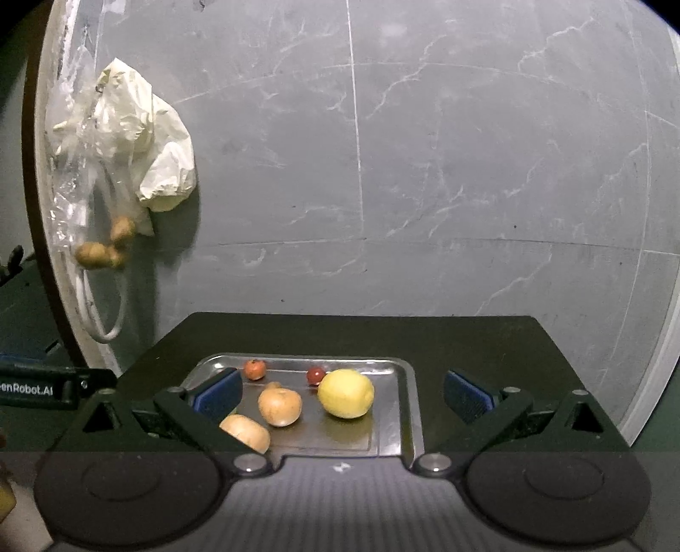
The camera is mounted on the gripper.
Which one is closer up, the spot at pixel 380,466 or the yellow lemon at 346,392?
spot at pixel 380,466
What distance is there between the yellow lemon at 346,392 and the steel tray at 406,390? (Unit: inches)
3.1
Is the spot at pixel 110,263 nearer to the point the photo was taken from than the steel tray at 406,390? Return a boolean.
false
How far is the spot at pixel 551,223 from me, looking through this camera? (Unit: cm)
42.1
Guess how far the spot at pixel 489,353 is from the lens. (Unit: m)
0.403
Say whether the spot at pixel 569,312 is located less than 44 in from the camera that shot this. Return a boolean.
true
